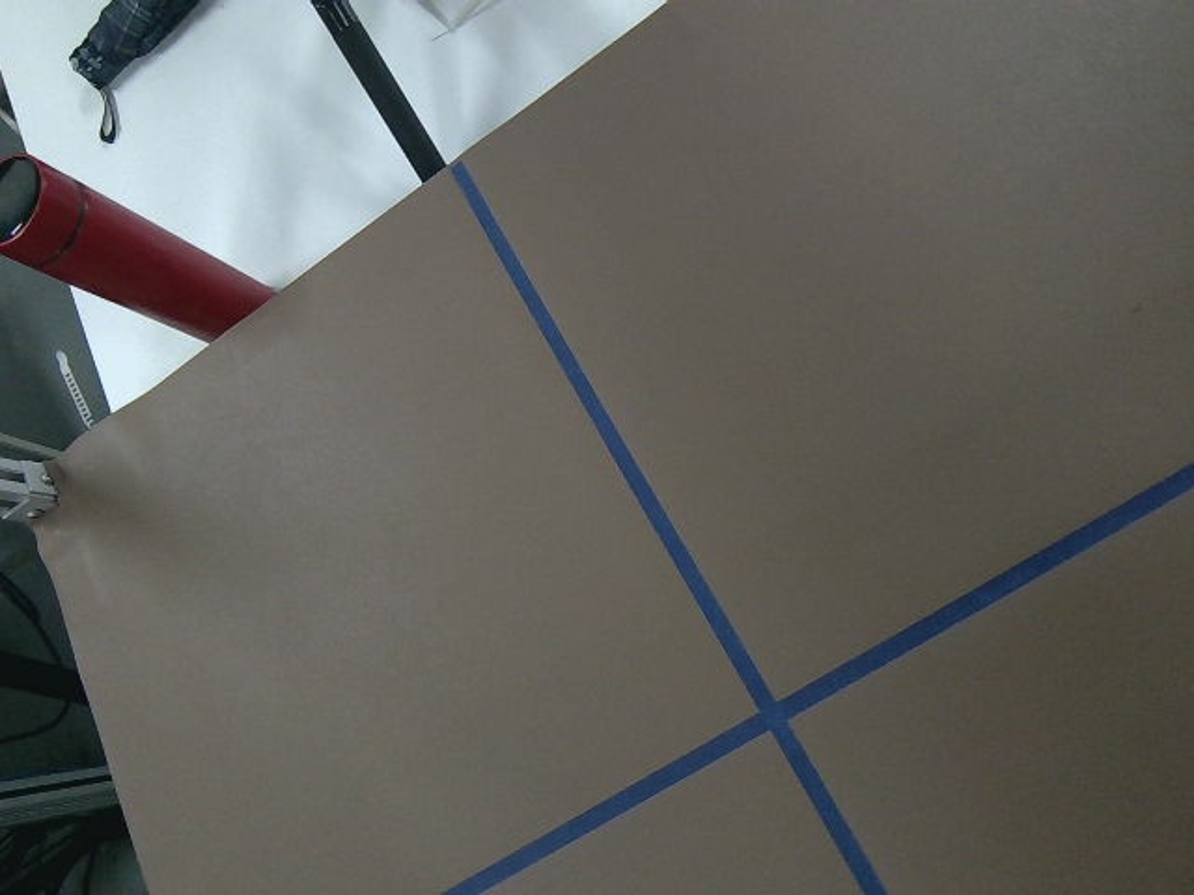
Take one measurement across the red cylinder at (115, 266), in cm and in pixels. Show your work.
True size ≈ 5.9 cm
Edge pixels: (100, 294), (142, 218)
Size in pixels = sqrt((142 - 100)^2 + (294 - 218)^2) = 87 px
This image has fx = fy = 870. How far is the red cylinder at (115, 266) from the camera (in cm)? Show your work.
Distance from the camera = focal length * true size / size in pixels = 870 * 5.9 / 87 = 59.0 cm
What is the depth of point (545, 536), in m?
0.51
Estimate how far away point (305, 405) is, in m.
0.58
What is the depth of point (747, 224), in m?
0.50
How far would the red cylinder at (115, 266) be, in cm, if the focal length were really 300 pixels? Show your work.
Distance from the camera = focal length * true size / size in pixels = 300 * 5.9 / 87 = 20.3 cm
